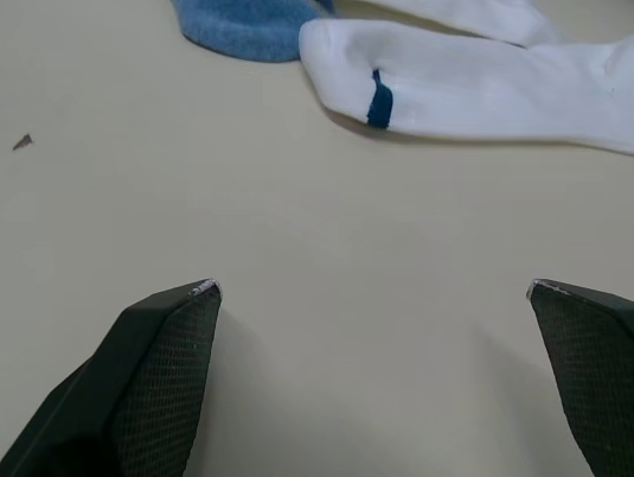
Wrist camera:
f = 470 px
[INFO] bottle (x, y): Not in view.
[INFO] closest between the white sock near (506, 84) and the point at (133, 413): The point at (133, 413).
